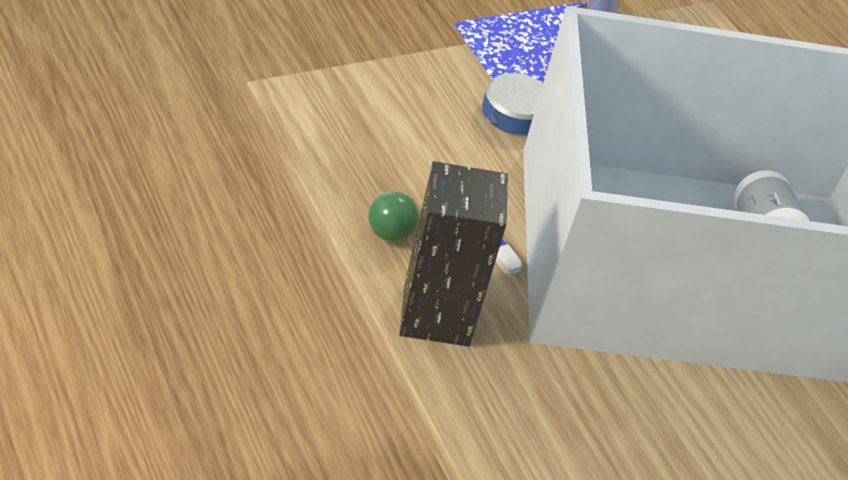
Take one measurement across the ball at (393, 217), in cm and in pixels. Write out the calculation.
True size ≈ 5.5 cm
Opposite edges: (393, 191), (393, 241)
Apparent size = 241 - 191 = 50 px
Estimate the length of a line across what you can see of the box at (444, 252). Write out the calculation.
True size ≈ 8.2 cm
Opposite edges: (413, 245), (494, 264)
Apparent size = √((494 - 413)² + (264 - 245)²) = 83 px
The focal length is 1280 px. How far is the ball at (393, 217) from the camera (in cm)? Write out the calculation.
Distance from the camera = focal length × true size / apparent size = 1280 × 5.5 / 50 = 140.8 cm
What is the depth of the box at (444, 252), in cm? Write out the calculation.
Distance from the camera = focal length × true size / apparent size = 1280 × 8.2 / 83 = 126.5 cm
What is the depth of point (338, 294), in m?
2.20
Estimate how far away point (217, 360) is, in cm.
206.1
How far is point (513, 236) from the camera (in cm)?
146.2
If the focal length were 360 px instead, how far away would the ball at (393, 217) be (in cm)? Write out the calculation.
Distance from the camera = focal length × true size / apparent size = 360 × 5.5 / 50 = 39.6 cm
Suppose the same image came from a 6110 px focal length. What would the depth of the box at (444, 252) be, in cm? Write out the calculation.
Distance from the camera = focal length × true size / apparent size = 6110 × 8.2 / 83 = 603.6 cm
